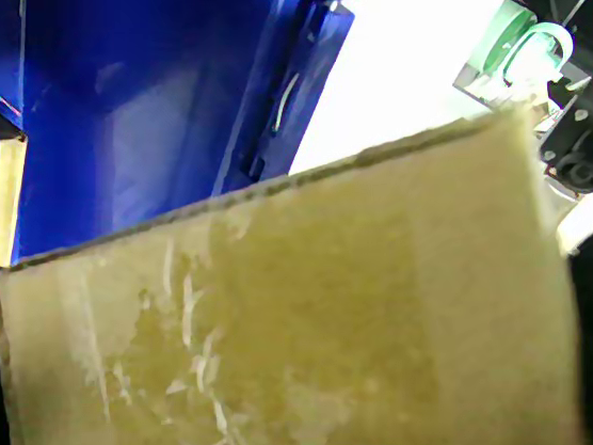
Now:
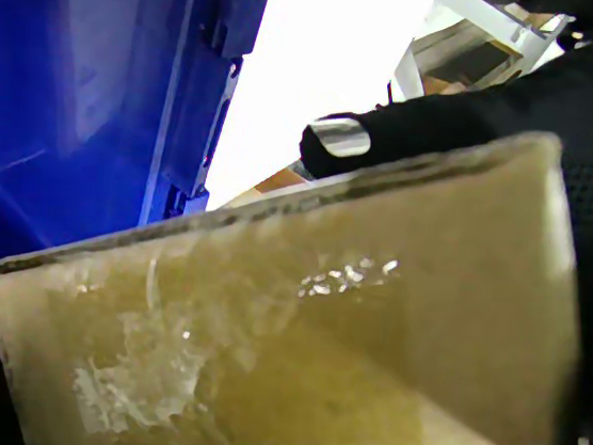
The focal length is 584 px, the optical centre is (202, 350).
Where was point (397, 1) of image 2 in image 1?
[403, 109]
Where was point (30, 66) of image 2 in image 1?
[75, 177]
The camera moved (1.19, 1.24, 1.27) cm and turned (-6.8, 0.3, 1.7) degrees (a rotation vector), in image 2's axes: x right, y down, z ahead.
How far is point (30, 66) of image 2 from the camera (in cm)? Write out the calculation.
Same point in image 1: (75, 177)
Lens distortion: small
Corrected for the turn = (75, 177) rotated by (6.8, -0.3, -1.7) degrees = (60, 102)
Disparity in y = 102 - 66 = 36 px
Pixels from centre = 102 - 350 = -248 px
Depth = (focal length · move down - pixels from centre · move ahead) / disparity = (584 · 1.24 - (-248) · 1.27) / 36 = (724.16 - (-314.96)) / 36 = 1039.12 / 36 = 28.9 cm
